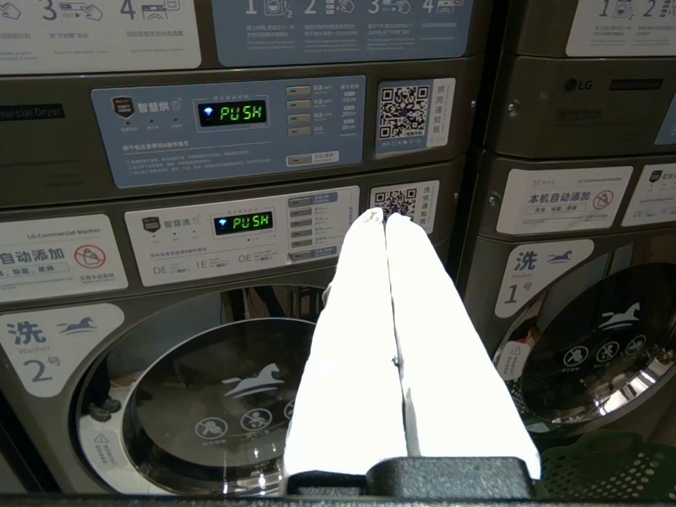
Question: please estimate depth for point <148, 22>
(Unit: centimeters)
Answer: It's about 42.4 cm away.

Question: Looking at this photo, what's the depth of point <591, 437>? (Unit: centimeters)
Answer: It's 102.0 cm away.

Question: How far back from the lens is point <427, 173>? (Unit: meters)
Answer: The depth is 0.617 m.

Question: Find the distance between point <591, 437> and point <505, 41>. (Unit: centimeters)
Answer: Close to 89.1 cm.

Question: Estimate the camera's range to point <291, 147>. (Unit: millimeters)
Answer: Its depth is about 529 mm.

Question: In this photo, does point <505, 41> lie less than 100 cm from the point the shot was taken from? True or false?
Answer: True.

